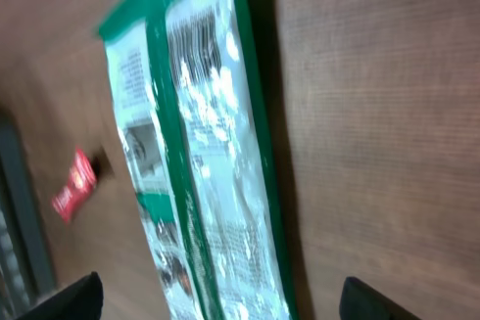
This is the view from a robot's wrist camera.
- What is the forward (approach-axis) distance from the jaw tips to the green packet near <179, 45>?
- 10.6 centimetres.
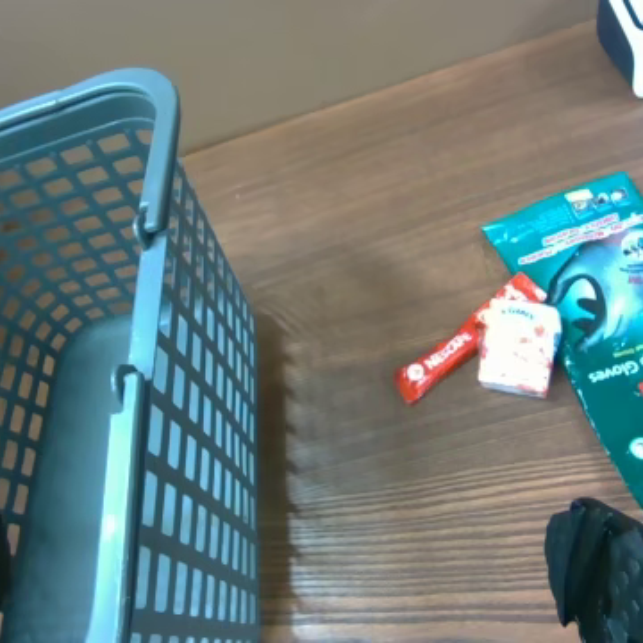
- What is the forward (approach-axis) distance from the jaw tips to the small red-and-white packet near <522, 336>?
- 35.3 centimetres.
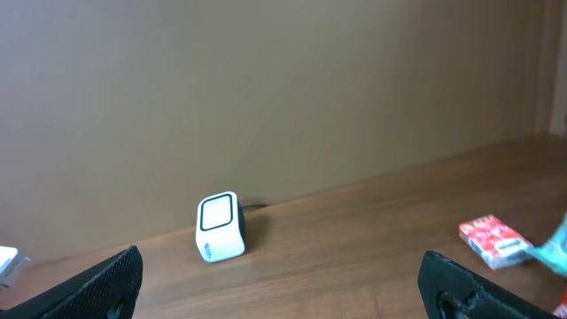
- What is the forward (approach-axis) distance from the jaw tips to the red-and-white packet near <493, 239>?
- 24.4 centimetres.
